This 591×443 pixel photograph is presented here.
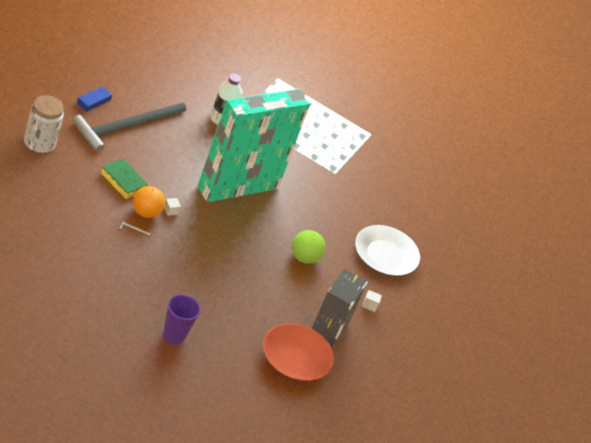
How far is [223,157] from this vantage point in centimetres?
435.5

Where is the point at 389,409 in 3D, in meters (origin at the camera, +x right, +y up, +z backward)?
(0.215, -0.431, -4.149)

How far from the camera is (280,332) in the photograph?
4.192 m

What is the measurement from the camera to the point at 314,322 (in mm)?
4208

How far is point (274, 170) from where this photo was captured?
4498mm

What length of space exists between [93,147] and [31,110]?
7.70 inches

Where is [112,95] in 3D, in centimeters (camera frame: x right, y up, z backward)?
(-46.7, 32.1, -460.7)

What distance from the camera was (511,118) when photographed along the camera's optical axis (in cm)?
503.7

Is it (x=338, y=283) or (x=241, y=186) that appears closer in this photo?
(x=338, y=283)

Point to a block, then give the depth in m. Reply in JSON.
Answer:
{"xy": [371, 301], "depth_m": 4.337}

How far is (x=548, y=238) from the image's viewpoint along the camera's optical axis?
15.500 feet

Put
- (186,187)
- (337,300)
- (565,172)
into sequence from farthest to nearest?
1. (565,172)
2. (186,187)
3. (337,300)

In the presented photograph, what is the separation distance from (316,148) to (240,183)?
327 mm

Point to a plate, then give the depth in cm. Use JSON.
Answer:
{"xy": [387, 250], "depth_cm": 451.4}

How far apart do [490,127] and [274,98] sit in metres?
0.870

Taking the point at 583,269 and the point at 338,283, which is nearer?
the point at 338,283

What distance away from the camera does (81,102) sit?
14.965 feet

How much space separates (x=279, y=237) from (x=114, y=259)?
43.9 cm

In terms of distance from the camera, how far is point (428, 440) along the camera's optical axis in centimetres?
411.6
